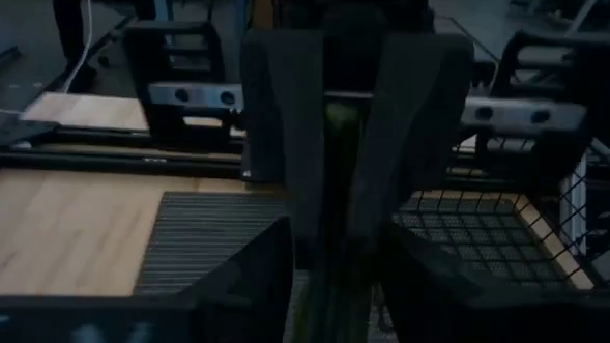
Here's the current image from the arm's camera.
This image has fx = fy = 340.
<question>Depth comparison between the long green vegetable at pixel (337, 258) and the spot at pixel (457, 9): which is farther?</question>
<answer>the spot at pixel (457, 9)</answer>
<question>distance from camera to the spot at pixel (151, 305)? [millimeters]</question>
<answer>approx. 34 mm</answer>
<question>Work out how far the long green vegetable at pixel (337, 258) is from the spot at pixel (151, 305). [millimeters]</question>
<answer>approx. 64 mm</answer>
